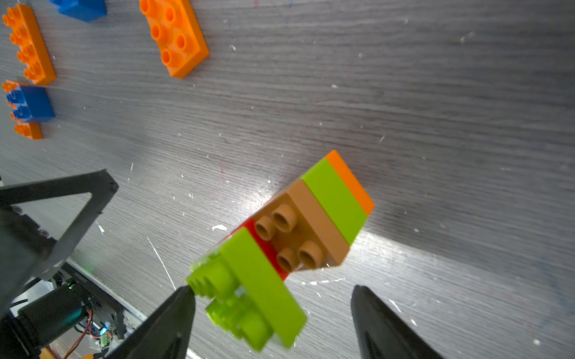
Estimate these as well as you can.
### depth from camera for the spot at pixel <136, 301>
The spot at pixel <136, 301> sits about 29.0 centimeters away.

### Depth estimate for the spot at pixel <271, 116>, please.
That's 12.8 centimeters.

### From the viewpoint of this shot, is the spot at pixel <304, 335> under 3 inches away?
no

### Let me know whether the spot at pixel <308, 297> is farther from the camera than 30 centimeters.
no

